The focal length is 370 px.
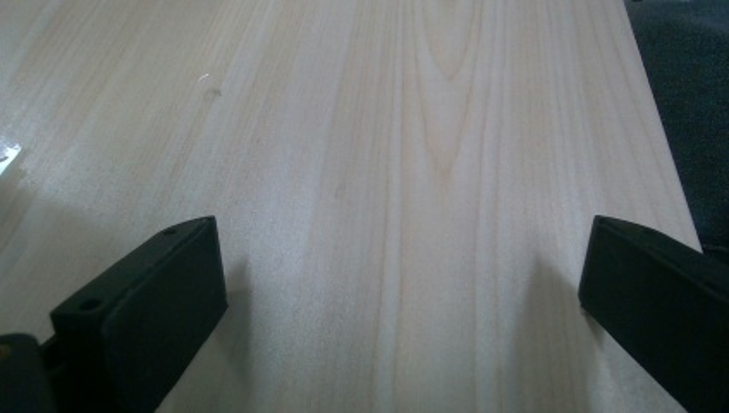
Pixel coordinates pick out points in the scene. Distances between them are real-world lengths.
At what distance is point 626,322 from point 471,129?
0.070 metres

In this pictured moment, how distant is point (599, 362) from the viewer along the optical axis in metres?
0.090

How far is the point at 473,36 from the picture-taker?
5.55 inches

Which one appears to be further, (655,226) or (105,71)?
(105,71)

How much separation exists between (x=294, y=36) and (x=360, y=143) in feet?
0.182

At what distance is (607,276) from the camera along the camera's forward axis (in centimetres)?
7.6

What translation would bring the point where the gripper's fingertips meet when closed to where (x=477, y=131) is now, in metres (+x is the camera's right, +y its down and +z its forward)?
(0.027, -0.032, 0.007)

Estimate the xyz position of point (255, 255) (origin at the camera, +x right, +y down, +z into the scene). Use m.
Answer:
(-0.030, 0.013, 0.102)

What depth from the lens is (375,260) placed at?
0.101m

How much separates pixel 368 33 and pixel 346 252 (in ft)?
0.288

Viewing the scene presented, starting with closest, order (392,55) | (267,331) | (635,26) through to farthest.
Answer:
(267,331) < (392,55) < (635,26)

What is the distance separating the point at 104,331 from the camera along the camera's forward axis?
0.051 meters

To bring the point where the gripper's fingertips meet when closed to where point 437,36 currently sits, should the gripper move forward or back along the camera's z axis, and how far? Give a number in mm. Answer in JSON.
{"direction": "forward", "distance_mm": 27}

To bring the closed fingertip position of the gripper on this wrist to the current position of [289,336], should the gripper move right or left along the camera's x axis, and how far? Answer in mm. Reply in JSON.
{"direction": "left", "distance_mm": 28}

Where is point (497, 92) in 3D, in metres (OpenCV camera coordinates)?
(0.046, -0.040, 0.128)

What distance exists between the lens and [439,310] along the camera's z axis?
3.75 inches

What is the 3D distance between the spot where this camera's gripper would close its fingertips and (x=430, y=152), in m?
0.027

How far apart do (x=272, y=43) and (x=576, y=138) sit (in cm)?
11.2

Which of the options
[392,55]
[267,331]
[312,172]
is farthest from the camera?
[392,55]

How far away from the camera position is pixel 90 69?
133mm

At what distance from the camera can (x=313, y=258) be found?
10.2 centimetres

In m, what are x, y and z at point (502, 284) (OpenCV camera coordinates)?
(0.036, 0.021, 0.098)

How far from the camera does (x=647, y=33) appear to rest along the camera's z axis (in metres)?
0.242

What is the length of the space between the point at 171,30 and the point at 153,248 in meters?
0.113

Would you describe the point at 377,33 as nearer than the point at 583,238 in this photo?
No
